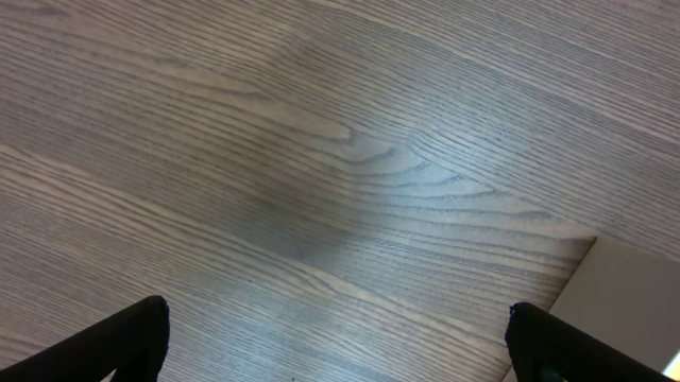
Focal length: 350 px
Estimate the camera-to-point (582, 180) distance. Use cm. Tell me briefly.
I'd estimate 29.3 cm.
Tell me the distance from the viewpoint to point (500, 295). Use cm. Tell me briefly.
Roughly 30.5 cm.
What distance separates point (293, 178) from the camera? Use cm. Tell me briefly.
Estimated at 29.5 cm.
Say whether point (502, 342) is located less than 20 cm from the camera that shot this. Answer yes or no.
no
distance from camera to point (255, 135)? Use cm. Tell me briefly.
Depth: 29.1 cm.
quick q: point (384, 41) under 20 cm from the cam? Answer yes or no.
no
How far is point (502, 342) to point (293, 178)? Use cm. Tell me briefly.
That's roughly 23.8 cm.
